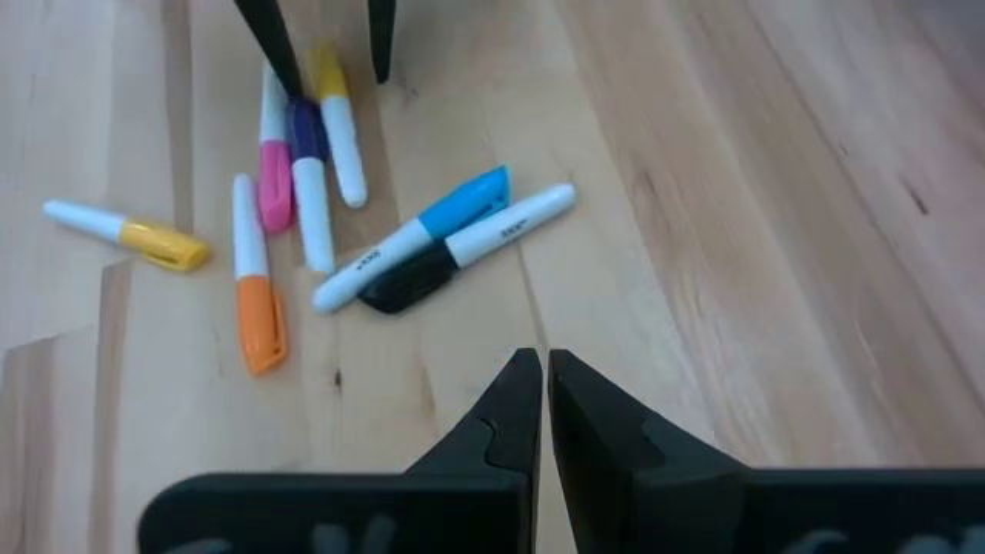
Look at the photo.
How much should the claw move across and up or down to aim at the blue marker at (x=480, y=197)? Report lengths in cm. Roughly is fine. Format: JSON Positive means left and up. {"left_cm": 2, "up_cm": 2}
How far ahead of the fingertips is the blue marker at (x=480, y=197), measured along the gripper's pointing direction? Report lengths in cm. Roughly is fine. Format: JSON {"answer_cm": 9}
